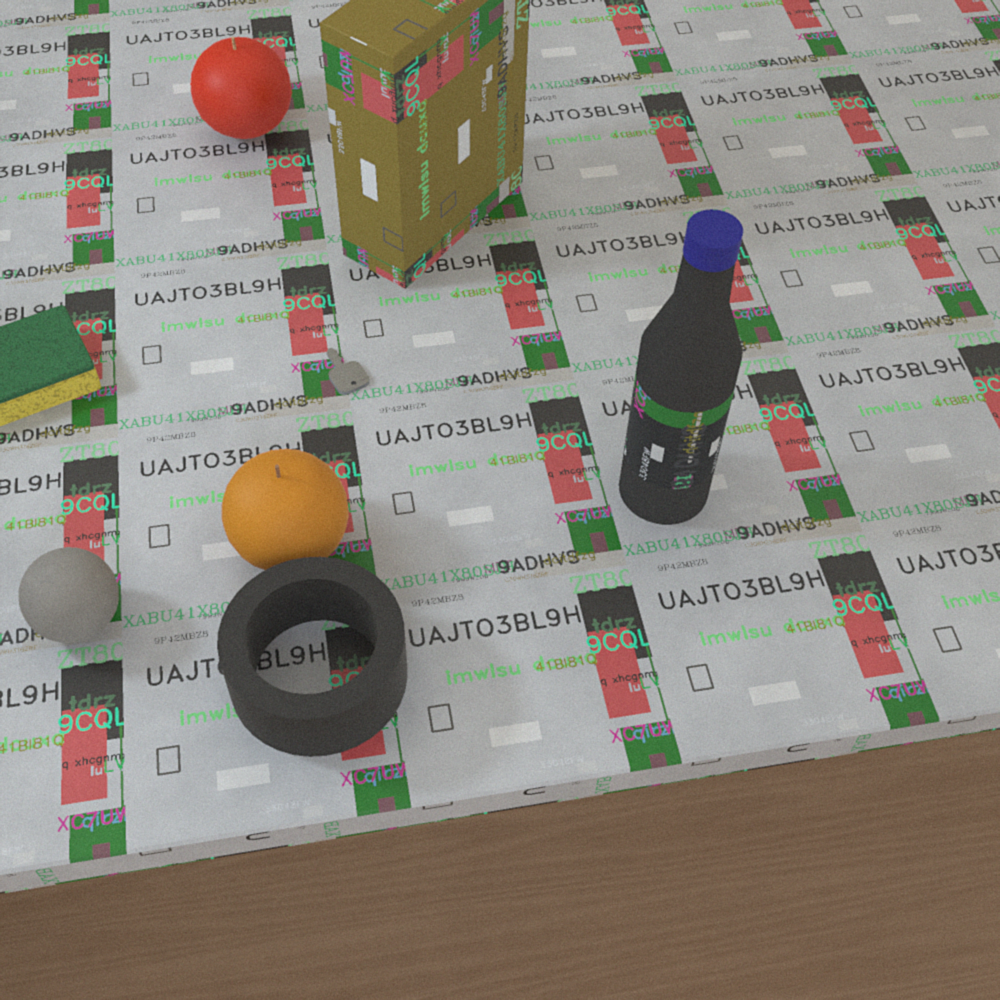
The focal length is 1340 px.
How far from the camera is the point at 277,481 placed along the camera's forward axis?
2.636ft

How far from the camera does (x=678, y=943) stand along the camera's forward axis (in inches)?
61.72

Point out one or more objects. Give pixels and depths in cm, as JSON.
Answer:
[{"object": "ball", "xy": [68, 595], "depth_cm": 77.7}]

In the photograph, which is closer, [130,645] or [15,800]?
[15,800]

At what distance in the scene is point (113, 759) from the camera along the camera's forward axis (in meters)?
0.774

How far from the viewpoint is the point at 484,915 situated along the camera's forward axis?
1.583 meters

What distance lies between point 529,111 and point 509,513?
16.28 inches

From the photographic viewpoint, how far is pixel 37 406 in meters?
0.917

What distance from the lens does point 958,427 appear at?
3.056ft

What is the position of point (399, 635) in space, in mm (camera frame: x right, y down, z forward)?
(-58, 78, 770)

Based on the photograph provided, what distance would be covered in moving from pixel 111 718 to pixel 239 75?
1.709 ft

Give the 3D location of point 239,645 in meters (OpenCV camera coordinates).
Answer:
(-0.148, 0.083, 0.764)

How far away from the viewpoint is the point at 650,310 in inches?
39.03

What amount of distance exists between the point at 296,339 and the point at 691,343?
1.099ft

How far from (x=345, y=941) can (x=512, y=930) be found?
195 mm

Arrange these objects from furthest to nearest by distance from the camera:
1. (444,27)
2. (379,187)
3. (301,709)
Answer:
(379,187)
(444,27)
(301,709)

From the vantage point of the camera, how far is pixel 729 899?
160.0cm
